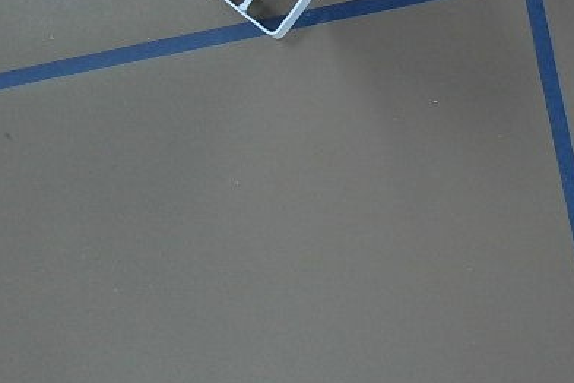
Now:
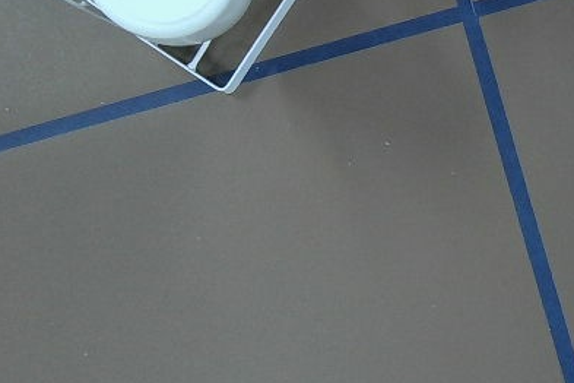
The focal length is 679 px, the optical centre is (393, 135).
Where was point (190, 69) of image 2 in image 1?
[241, 10]
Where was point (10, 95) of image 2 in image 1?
[55, 24]
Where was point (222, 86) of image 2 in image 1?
[272, 30]
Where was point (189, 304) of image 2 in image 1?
[222, 248]
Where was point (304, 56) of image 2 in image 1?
[357, 6]
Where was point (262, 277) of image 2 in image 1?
[298, 226]
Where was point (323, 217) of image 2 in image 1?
[364, 170]
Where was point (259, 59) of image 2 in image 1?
[310, 5]
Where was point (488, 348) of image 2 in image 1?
[522, 315]
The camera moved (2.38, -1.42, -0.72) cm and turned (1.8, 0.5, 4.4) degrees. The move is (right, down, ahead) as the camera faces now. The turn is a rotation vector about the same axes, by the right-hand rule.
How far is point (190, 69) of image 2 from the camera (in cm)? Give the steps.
Match in image 1: (241, 10)
Lens distortion: small
Without the rotation = (241, 10) rotated by (-1.8, -0.5, -4.4) degrees = (227, 44)
Disparity in x = 227 - 190 = 37 px
Pixels from centre = 227 - 393 = -166 px
Depth = (focal length × move right - pixels from centre × move ahead) / disparity = (679 × 2.38 - (-166) × (-0.72)) / 37 = (1616.02 - 119.52) / 37 = 1496.5 / 37 = 40.4 cm
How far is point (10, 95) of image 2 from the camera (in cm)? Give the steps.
Match in image 1: (55, 24)
Lens distortion: small
Without the rotation = (55, 24) rotated by (-1.8, -0.5, -4.4) degrees = (42, 72)
Disparity in x = 42 - 10 = 32 px
Pixels from centre = 42 - 393 = -351 px
Depth = (focal length × move right - pixels from centre × move ahead) / disparity = (679 × 2.38 - (-351) × (-0.72)) / 32 = (1616.02 - 252.72) / 32 = 1363.3 / 32 = 42.6 cm
